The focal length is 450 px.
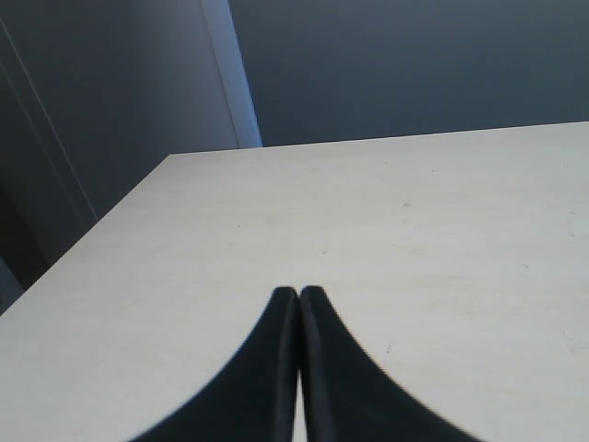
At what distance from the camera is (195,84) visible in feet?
3.310

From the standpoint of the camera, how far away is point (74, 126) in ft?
3.885

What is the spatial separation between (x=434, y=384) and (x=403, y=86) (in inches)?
28.47

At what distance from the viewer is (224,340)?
1.262ft

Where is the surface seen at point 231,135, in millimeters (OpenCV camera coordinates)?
(-144, -152, 1063)

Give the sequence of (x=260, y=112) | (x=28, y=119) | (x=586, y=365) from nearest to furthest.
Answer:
(x=586, y=365) < (x=260, y=112) < (x=28, y=119)

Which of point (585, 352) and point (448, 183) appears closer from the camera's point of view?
point (585, 352)

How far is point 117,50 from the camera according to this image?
1016 millimetres

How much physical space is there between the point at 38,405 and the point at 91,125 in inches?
36.52

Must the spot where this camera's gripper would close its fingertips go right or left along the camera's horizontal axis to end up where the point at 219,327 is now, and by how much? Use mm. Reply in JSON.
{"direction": "left", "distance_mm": 66}

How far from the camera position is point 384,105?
962mm

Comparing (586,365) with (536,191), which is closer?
(586,365)

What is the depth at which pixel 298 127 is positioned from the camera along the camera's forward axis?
1022 millimetres

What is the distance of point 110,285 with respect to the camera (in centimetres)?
48.2

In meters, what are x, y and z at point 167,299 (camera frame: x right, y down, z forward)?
(-0.123, 0.097, 0.445)

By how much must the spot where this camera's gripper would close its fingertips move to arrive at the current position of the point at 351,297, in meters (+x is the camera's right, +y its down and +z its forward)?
(0.050, 0.054, 0.282)

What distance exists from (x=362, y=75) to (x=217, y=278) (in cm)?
61.4

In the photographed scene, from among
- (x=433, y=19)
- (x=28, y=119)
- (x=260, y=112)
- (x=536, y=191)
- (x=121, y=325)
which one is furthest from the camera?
(x=28, y=119)

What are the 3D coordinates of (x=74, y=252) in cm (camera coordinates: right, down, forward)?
(-26.8, 6.4, 56.0)

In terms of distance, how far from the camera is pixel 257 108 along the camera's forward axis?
1.014m

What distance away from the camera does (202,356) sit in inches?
14.66

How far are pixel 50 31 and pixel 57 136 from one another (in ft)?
0.908

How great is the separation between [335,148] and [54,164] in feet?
3.023

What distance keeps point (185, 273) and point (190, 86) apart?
0.636m

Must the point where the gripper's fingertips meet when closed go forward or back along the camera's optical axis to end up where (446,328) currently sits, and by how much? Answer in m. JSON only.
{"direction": "forward", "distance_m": 0.234}

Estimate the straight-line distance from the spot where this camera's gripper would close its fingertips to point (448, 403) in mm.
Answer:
229

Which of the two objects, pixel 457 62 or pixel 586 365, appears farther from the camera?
pixel 457 62
